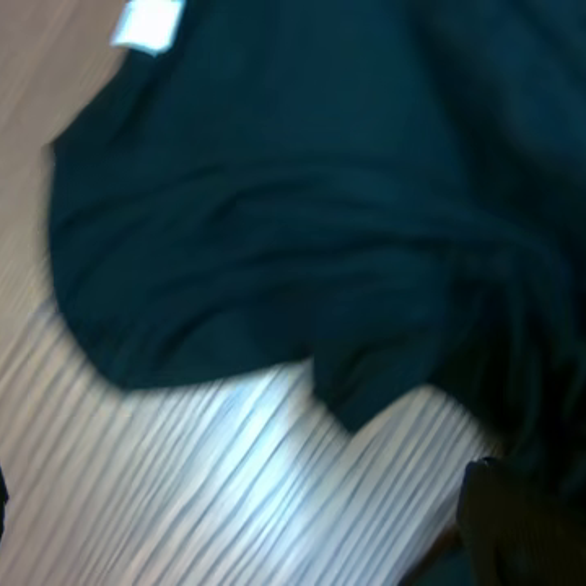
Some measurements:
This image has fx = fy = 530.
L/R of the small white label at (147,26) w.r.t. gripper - Left.
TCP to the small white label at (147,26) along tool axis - 0.253 m.
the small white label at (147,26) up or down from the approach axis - Up.
